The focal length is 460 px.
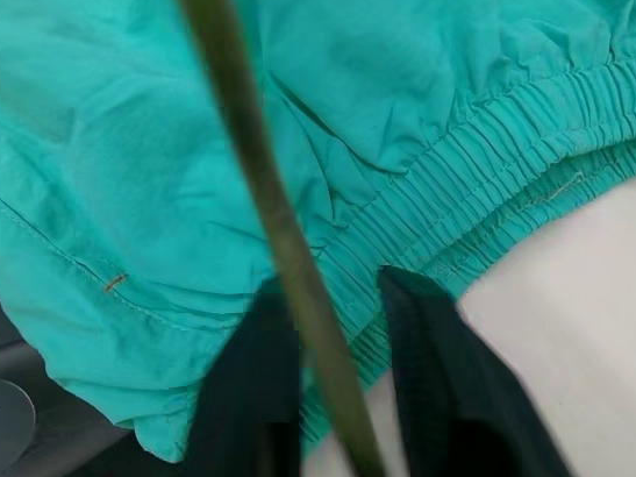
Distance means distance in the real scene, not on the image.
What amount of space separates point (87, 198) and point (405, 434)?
8.8cm

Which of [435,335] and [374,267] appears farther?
[374,267]

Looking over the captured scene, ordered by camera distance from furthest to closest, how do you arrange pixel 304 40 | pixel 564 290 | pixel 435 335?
pixel 564 290, pixel 304 40, pixel 435 335

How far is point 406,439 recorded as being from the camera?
8.0 cm

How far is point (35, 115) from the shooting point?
107 mm

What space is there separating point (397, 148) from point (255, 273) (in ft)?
0.145

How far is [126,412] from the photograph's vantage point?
0.112 m

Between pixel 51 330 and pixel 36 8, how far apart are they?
3.16 inches

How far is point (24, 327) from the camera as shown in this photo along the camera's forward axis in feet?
0.379

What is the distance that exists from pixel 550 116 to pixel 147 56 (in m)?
0.096

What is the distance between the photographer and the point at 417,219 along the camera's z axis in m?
0.110

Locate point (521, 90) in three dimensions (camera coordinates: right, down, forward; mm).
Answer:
(49, -36, 112)

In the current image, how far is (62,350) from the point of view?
113 mm

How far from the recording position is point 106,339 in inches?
4.31

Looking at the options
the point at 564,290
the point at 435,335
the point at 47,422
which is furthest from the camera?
the point at 47,422

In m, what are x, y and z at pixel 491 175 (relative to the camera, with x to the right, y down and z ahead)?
(0.041, -0.015, 0.112)

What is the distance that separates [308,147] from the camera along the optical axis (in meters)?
0.106

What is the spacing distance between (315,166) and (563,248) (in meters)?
0.089

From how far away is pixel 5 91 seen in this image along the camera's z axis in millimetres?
108

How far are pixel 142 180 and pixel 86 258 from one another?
0.082 ft

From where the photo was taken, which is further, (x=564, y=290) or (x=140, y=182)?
(x=564, y=290)

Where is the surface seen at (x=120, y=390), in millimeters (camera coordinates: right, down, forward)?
(-49, 38, 112)

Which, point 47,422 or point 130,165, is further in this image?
point 47,422
